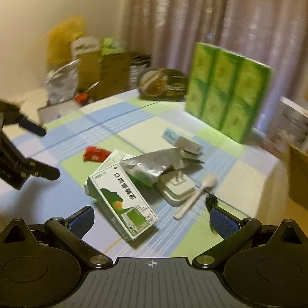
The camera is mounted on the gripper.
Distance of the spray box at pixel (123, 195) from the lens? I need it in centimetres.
25.9 centimetres
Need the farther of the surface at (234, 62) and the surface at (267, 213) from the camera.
The surface at (234, 62)
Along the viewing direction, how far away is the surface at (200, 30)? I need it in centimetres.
123.4 centimetres
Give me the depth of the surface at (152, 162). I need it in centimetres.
32.0 centimetres
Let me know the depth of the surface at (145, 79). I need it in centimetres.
63.2 centimetres
